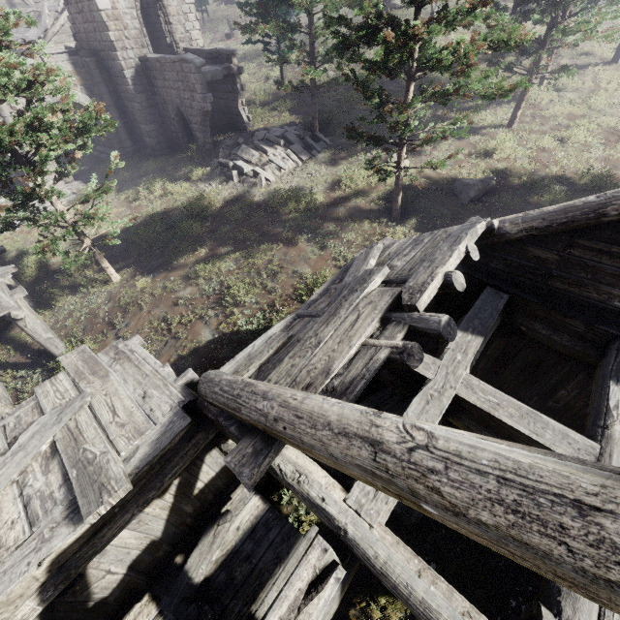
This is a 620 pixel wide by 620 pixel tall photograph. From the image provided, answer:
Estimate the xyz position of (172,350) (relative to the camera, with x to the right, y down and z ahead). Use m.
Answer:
(-4.49, 1.32, 10.15)

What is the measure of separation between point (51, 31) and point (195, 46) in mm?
12064

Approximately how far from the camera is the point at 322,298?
18.6 ft

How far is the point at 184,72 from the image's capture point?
16.7 meters

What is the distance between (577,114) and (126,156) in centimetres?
2839

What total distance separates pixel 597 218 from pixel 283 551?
7143 mm

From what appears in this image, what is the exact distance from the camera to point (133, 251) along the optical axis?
1491cm

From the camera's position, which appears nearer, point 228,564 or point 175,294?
point 228,564

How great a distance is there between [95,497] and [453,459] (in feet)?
12.4

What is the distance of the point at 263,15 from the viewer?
2038 centimetres

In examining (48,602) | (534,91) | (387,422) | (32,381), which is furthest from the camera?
(534,91)

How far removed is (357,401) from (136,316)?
8.74m

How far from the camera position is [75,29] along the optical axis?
1927cm

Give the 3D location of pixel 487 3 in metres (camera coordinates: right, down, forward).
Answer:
(4.32, -7.45, 7.54)

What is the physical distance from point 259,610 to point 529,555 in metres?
5.67

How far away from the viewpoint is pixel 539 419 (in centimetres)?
380

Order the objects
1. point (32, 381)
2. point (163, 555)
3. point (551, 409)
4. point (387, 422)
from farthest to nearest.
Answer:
point (32, 381) → point (551, 409) → point (163, 555) → point (387, 422)

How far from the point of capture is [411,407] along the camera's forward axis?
3.98m

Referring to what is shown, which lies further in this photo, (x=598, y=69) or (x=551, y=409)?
(x=598, y=69)

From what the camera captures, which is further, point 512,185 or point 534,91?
point 534,91

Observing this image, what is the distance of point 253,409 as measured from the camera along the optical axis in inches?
119

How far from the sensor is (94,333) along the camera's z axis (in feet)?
38.3

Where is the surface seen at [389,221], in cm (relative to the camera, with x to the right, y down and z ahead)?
(325, -361, 1262)
